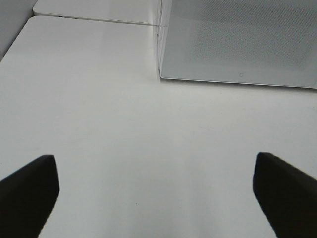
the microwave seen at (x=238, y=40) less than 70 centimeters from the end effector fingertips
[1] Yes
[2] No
[1] Yes
